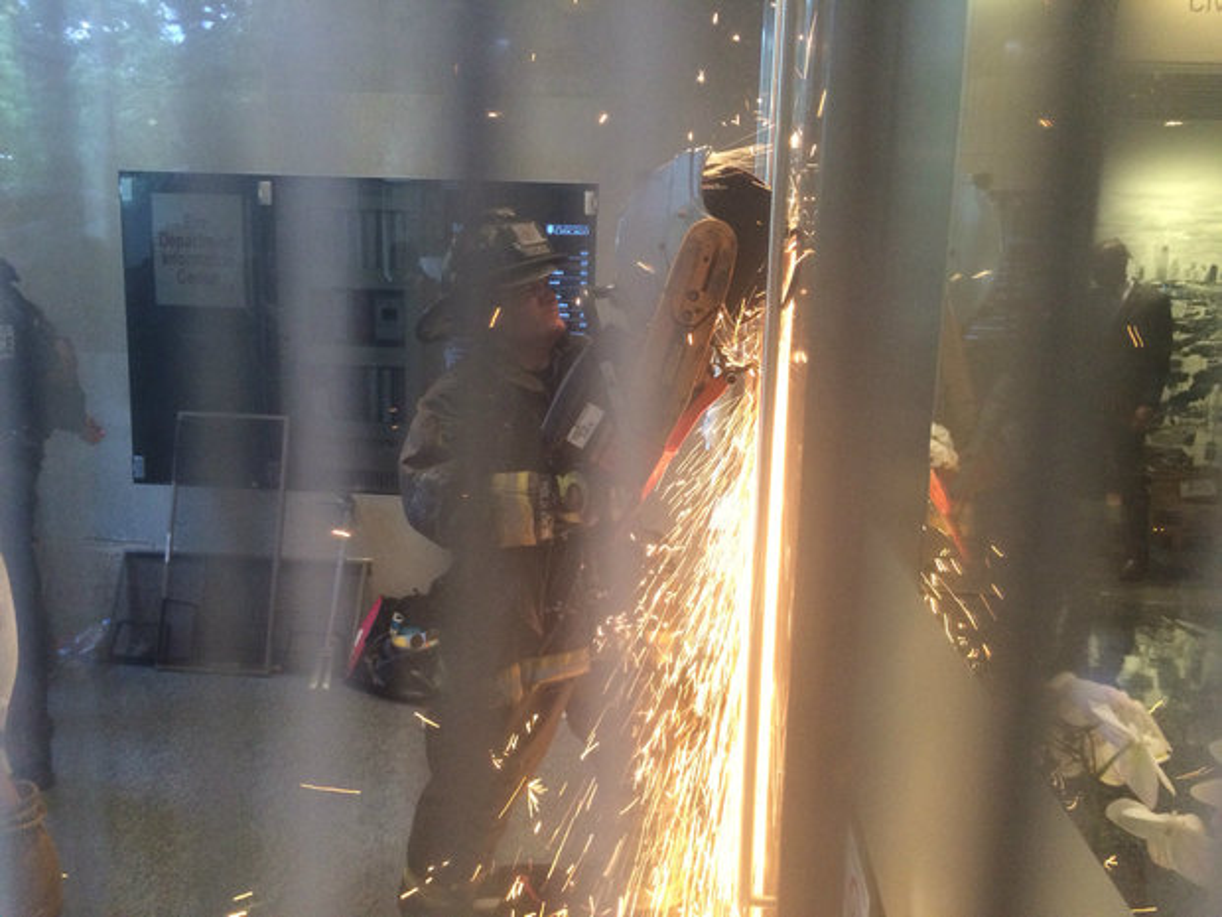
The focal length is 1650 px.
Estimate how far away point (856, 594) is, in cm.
272.5
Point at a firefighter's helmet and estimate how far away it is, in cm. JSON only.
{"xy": [485, 271], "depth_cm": 389.0}
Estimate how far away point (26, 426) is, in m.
4.894
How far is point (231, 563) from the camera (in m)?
5.567
